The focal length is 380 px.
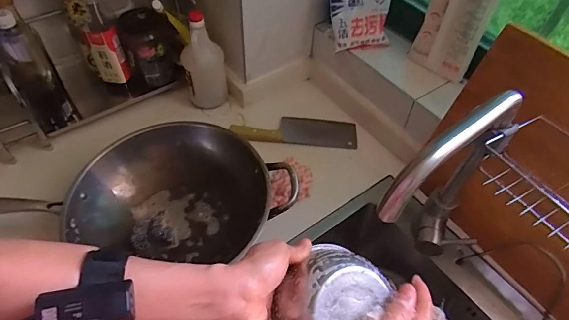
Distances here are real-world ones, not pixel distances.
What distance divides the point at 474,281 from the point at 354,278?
1.202 feet

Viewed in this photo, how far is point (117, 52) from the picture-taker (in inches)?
32.23

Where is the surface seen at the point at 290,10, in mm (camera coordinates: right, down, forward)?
(13, -311, 800)

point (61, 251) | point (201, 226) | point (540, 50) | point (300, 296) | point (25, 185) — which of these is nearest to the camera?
point (61, 251)

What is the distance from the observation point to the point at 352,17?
2.586ft

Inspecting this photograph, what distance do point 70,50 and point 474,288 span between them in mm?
975

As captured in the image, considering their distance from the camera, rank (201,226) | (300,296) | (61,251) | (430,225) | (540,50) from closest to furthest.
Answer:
1. (61,251)
2. (300,296)
3. (540,50)
4. (430,225)
5. (201,226)

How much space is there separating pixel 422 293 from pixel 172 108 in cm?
66.9

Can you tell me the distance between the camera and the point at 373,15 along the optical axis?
2.601ft

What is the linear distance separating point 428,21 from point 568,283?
49.5 cm

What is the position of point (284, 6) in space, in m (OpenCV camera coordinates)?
(-0.001, -0.313, 0.781)

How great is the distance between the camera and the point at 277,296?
0.425 meters

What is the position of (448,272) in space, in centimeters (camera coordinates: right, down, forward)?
(29.1, 19.9, 68.0)

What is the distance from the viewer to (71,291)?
305mm

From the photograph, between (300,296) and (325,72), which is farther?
(325,72)

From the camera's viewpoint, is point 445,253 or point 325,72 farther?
point 325,72

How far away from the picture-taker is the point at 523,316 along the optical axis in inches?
24.15

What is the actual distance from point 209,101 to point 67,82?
0.345 m

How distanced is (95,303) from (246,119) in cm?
62.9

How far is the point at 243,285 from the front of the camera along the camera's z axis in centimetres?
36.7

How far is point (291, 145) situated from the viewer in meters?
0.825

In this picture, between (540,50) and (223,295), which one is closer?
(223,295)

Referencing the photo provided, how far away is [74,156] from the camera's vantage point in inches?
31.96
